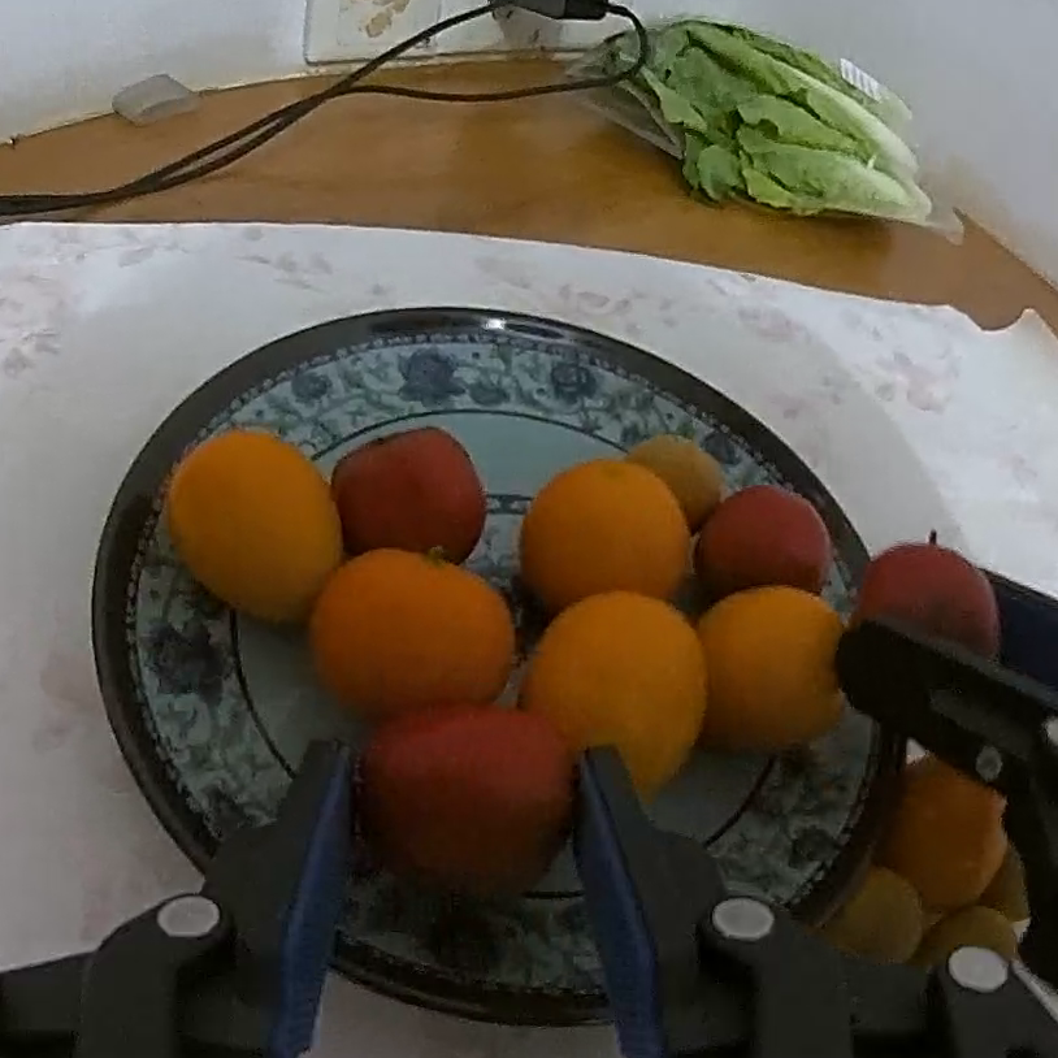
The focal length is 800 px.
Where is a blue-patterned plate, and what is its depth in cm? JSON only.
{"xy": [217, 703], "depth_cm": 14.1}
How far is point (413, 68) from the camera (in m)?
0.406
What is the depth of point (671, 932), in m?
0.077
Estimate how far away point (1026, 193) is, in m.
0.442
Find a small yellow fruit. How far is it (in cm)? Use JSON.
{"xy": [881, 926], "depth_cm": 12.4}
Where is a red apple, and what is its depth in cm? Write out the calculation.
Location: (412, 486)
Opposite edges: (341, 520), (481, 485)
Size in pixels = √((481 − 341)² + (520 − 485)²) = 144 px
True size ≈ 2.8 cm
Depth = focal length × true size / size in pixels = 800 × 2.8 / 144 = 15.6 cm
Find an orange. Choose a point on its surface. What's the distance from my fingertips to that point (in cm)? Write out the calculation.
Where the fingertips would meet: at (457, 771), depth ≈ 13.1 cm
Orange: at (246, 503), depth ≈ 14.0 cm
Ahead = object depth − fingertip depth = 14.0 − 13.1 = 0.9 cm
Right of the fingertips ≈ -3.8 cm
Down from the fingertips ≈ -4.5 cm
Straight-line distance = √(ahead² + right² + down²) = √(0.9² + (-3.8)² + (-4.5)²) = 6.0 cm
